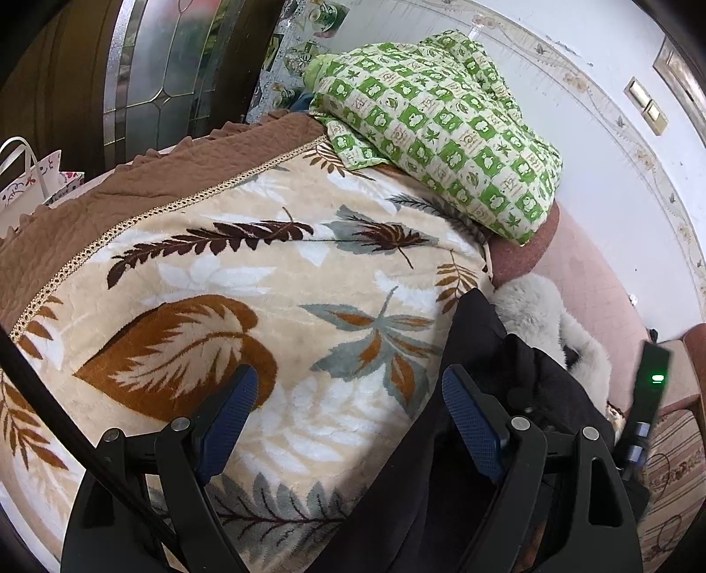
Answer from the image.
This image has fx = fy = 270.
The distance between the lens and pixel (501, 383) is 0.227 meters.
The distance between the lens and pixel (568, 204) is 0.564 meters.
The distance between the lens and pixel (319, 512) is 0.148 meters.
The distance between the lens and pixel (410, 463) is 0.163 meters.
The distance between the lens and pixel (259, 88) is 0.572 meters.
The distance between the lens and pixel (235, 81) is 0.570 meters.
